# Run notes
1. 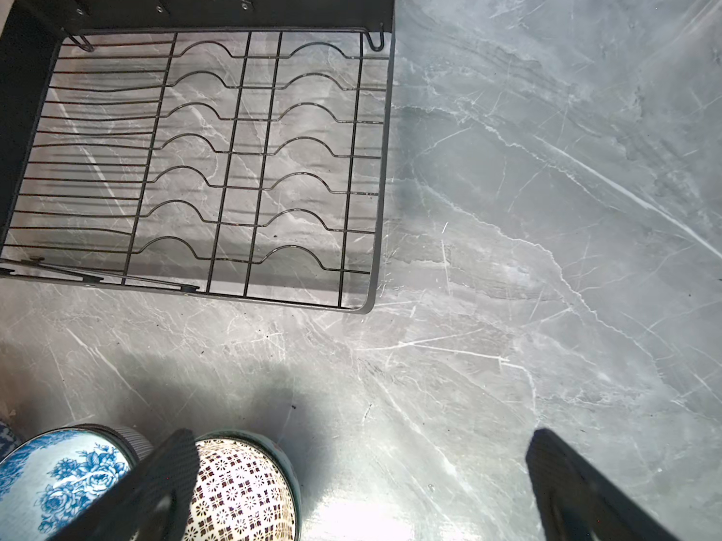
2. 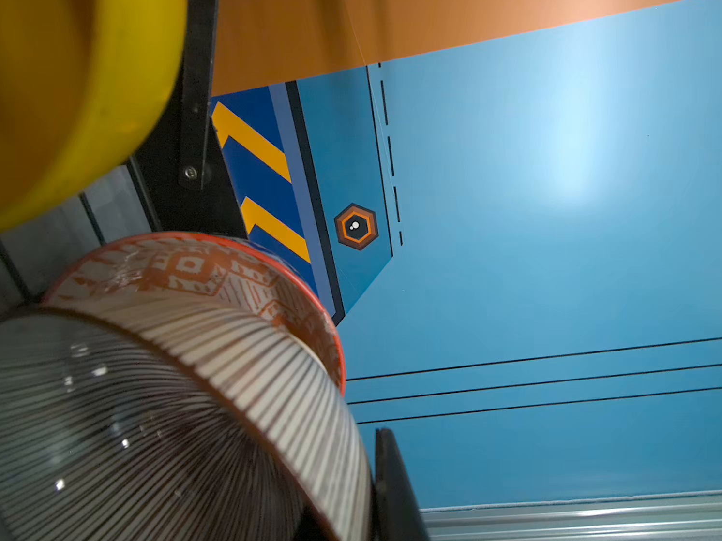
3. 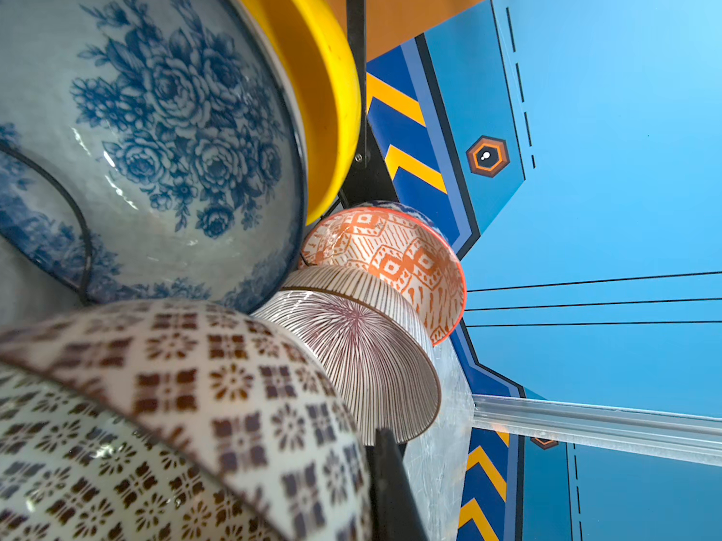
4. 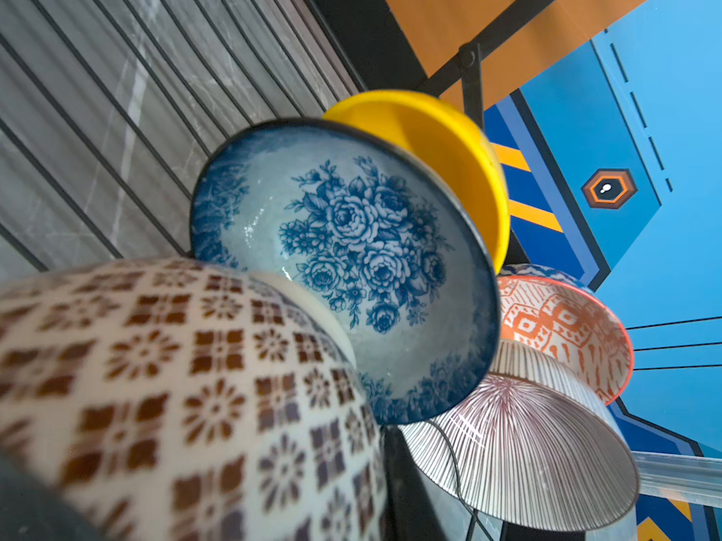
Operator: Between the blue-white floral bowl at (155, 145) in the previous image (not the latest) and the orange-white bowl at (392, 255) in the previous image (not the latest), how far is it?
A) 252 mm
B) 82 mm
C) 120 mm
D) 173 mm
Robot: D
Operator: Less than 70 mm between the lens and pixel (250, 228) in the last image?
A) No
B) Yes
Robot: A
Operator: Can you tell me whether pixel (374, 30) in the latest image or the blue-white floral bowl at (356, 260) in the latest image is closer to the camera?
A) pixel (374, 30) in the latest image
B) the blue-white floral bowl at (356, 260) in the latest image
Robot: B
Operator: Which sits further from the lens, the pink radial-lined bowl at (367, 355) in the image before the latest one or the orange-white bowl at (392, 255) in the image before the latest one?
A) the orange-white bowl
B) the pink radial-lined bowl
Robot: A
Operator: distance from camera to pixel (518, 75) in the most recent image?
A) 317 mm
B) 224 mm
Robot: A
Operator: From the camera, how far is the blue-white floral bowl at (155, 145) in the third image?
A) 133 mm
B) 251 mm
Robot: A
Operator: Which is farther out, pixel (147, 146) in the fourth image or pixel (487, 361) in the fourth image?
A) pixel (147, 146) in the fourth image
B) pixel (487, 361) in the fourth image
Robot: A
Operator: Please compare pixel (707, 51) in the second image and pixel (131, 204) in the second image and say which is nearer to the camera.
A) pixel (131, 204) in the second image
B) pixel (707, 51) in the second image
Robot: A
